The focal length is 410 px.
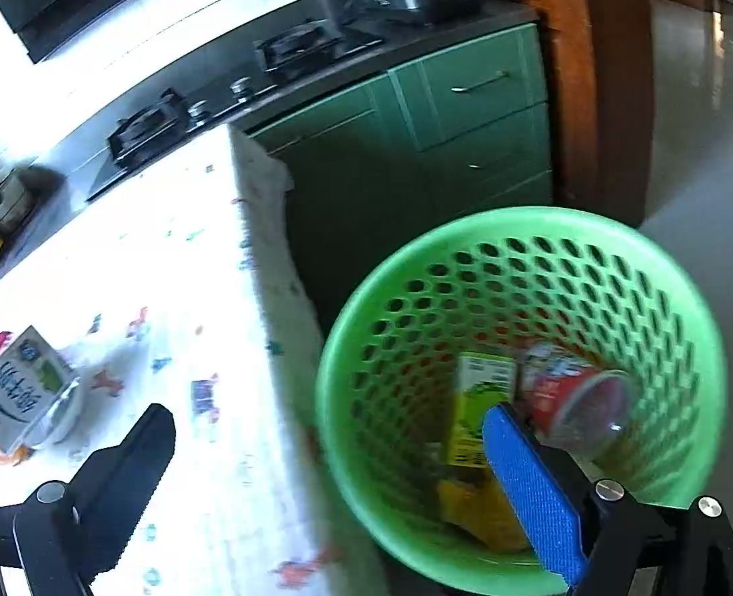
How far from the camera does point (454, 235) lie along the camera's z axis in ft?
1.042

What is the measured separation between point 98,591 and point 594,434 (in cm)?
39.6

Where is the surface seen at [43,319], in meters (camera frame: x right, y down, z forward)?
(-0.433, 0.030, 0.428)

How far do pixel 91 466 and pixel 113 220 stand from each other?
0.598m

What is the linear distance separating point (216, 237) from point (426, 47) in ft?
2.033

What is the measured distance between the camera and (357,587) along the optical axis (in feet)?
0.557

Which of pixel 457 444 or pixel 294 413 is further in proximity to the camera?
pixel 457 444

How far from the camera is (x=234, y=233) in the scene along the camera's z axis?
0.388 meters

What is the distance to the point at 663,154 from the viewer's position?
1.350 meters

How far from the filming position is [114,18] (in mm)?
805

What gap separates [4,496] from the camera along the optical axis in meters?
0.246

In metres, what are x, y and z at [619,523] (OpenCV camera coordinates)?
(0.050, 0.043, 0.060)

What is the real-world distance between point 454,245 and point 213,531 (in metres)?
0.266

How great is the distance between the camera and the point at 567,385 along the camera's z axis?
289 mm

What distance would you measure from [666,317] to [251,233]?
37.1 centimetres

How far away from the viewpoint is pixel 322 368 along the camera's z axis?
269mm

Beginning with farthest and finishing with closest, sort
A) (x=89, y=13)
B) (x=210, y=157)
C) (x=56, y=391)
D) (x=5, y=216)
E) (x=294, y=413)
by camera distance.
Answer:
(x=5, y=216)
(x=89, y=13)
(x=210, y=157)
(x=56, y=391)
(x=294, y=413)

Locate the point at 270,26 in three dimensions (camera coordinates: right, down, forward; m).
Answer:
(-0.265, -0.806, 0.997)

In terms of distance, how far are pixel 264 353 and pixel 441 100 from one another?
73.9 centimetres

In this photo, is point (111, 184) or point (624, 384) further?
point (111, 184)

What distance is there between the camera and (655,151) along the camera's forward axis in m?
1.374

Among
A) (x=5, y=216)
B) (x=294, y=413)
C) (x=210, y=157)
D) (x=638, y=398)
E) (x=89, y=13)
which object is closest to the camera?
(x=294, y=413)
